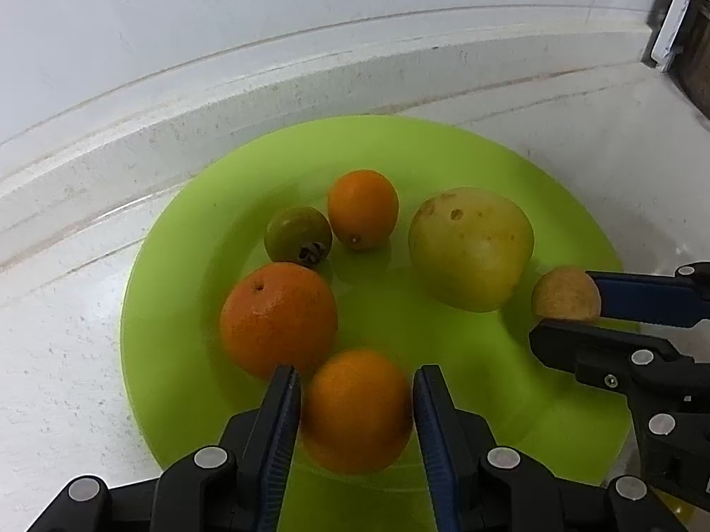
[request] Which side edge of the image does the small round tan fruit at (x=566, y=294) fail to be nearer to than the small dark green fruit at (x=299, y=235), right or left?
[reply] left
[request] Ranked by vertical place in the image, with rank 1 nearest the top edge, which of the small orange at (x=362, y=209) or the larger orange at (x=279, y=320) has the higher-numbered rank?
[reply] the larger orange
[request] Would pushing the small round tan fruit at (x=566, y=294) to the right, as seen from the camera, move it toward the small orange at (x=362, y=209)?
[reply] no
